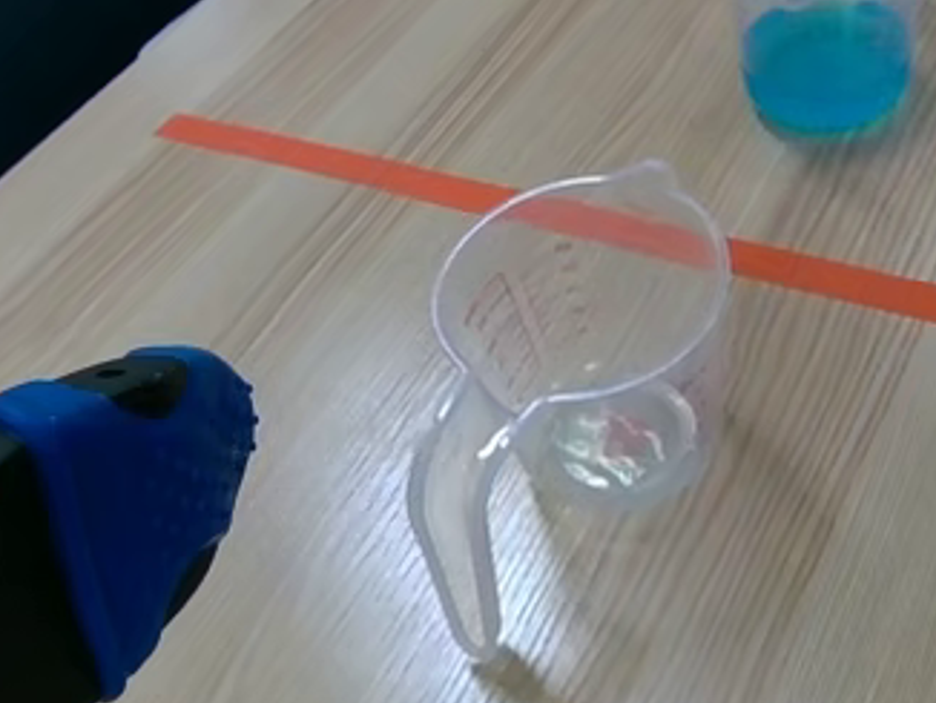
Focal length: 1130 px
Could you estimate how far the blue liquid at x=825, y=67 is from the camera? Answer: 48.1 centimeters.
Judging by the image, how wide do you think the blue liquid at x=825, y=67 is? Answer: 7.1 centimeters.
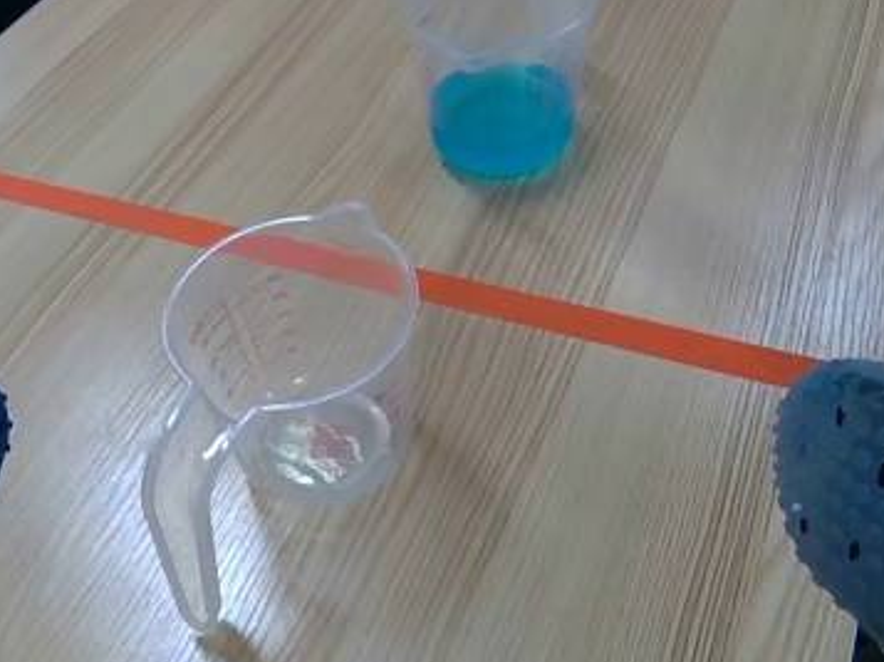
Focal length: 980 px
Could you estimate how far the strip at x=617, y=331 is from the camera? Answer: 43.1 centimeters.
